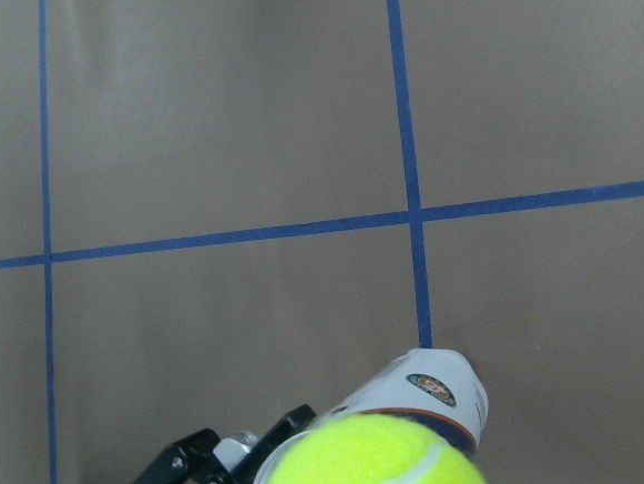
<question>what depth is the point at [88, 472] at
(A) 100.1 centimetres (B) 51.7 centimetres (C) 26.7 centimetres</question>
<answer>B</answer>
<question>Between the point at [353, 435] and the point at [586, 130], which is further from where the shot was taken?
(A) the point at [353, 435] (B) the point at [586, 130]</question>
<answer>B</answer>
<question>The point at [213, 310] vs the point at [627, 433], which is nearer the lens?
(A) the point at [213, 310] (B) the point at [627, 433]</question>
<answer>B</answer>
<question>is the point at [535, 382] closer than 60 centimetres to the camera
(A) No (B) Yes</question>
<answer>B</answer>
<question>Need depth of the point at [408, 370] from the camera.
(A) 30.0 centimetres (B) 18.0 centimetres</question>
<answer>A</answer>
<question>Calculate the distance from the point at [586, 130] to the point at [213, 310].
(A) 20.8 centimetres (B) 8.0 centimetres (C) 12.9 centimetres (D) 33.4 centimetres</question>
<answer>D</answer>
